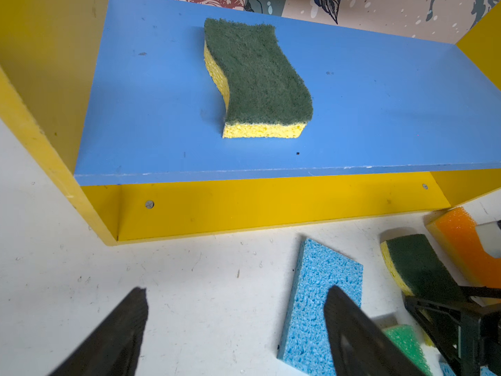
Prompt: Counting items across the picture from one side, which side, left or right, should you count from for the orange sponge near (486, 270) to be counted before the blue sponge near (324, 269)?
Response: right

Prompt: After turning the printed photo 180 degrees, which side of the blue sponge near (324, 269) is the orange sponge near (486, 270) on, right or left?
Response: left

